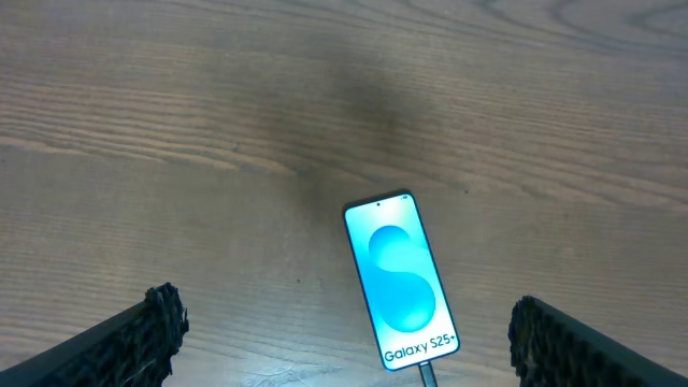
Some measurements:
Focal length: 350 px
forward reach from the fingertips to the phone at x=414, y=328 - 16.5 cm
jaw alignment to the phone - 6.3 cm right, then 18.2 cm down
